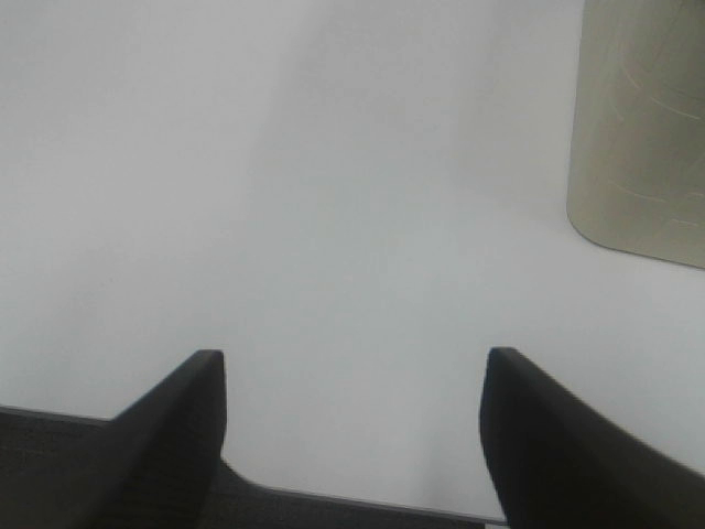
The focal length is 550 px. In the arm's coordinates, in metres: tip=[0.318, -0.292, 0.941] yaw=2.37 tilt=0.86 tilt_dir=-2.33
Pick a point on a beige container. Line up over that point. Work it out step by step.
Beige container: at (637, 149)
Spot straight below the gripper: (345, 483)
Error right in the picture ~ 0.159 m
Error up in the picture ~ 0.162 m
Picture right, in the arm's axes = (cos(yaw), sin(yaw)) = (cos(2.37), sin(2.37)) = (-0.717, 0.697)
Picture up, in the arm's axes = (-sin(yaw), cos(yaw)) = (-0.697, -0.717)
Move = error right * picture right + error up * picture up = 0.159 * (-0.717, 0.697) + 0.162 * (-0.697, -0.717) = (-0.227, -0.005) m
Target = tip + move = (0.318, -0.292) + (-0.227, -0.005) = (0.091, -0.297) m
Length of the move = sqrt((-0.227)**2 + (-0.005)**2) = 0.227 m
Already lined up (within 0.02 m)? 0.227 >= 0.02, so no
